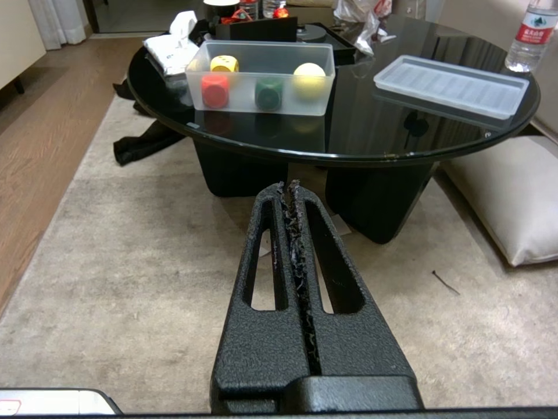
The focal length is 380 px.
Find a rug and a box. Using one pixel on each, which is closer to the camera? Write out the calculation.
Rug: pixel (110, 326), depth ~ 82.8 cm
Box: pixel (237, 92), depth ~ 66.7 cm
Depths: 66.7 < 82.8
Answer: box
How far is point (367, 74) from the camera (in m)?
0.818
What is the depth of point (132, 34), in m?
2.419
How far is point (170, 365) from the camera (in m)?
0.760
